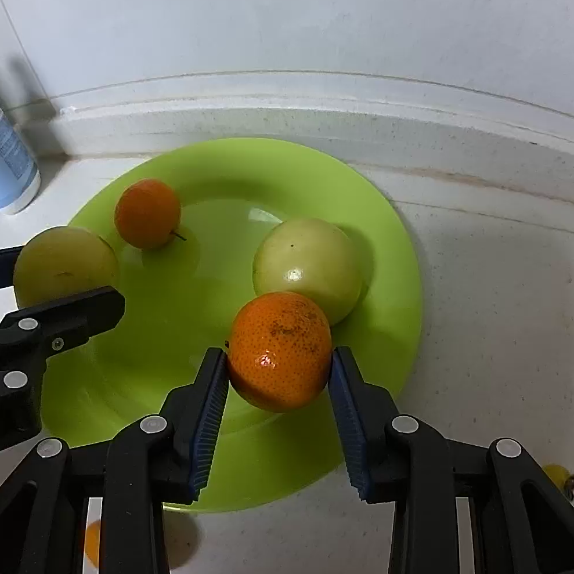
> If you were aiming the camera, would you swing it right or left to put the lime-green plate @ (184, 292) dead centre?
left
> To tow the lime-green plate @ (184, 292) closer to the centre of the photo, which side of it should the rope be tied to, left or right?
right
